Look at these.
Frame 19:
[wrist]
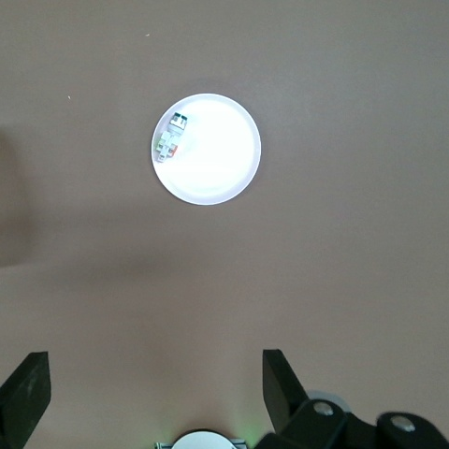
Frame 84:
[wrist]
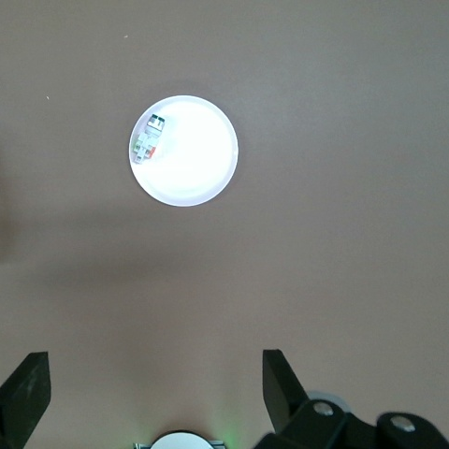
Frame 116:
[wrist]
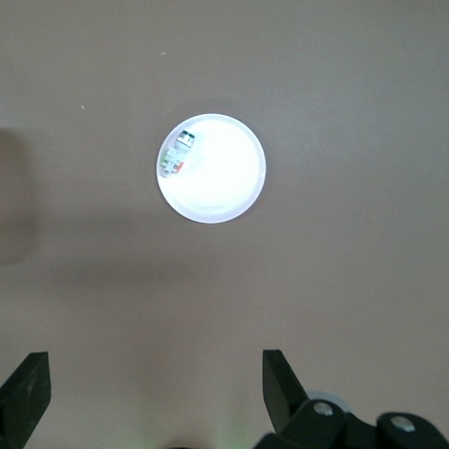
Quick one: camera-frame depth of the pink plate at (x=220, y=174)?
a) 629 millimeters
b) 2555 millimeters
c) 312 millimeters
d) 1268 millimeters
a

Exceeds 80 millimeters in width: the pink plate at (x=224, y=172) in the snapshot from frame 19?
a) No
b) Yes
b

